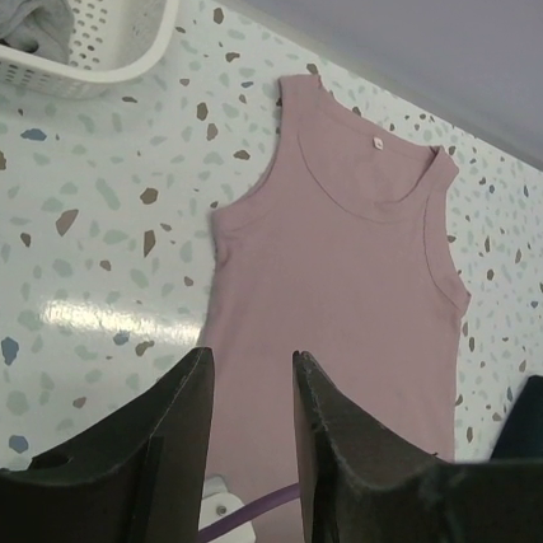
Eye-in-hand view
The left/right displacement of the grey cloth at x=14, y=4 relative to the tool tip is 18.0 cm to the left.
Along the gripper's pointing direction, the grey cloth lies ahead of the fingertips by 30.0 cm.
